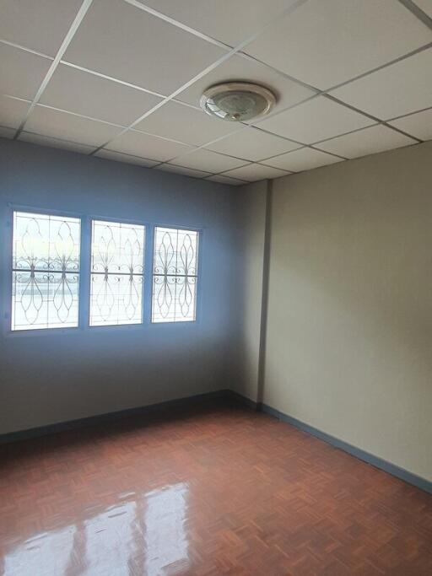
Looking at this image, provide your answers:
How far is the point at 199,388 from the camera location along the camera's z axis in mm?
4727

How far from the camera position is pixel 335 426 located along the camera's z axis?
12.0ft

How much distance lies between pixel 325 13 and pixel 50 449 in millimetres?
3733

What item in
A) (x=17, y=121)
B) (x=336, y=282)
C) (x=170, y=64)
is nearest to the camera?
(x=170, y=64)

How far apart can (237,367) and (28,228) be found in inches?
115

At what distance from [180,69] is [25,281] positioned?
246 centimetres

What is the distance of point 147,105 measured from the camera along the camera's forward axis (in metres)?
2.50

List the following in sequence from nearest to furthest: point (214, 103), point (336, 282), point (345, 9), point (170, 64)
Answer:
point (345, 9)
point (170, 64)
point (214, 103)
point (336, 282)

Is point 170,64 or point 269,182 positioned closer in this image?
point 170,64

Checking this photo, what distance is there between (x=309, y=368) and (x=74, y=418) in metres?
2.48

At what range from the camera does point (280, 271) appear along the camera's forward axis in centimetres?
427

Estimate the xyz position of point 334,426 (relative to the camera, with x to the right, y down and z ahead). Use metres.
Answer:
(1.16, 1.36, 3.65)

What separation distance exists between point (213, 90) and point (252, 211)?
97.2 inches

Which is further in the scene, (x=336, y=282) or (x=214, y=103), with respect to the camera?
(x=336, y=282)

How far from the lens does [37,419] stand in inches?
142

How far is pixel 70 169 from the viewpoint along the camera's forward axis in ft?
12.0

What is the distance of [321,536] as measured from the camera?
2369 mm

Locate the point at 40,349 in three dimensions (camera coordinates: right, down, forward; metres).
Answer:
(-1.69, 0.59, 3.58)

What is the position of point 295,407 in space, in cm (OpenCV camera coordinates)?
(87, 131, 407)

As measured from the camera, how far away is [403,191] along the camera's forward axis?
10.2 ft

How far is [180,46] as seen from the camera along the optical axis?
1796 mm

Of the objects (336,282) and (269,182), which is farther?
(269,182)

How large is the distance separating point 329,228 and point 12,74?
287cm
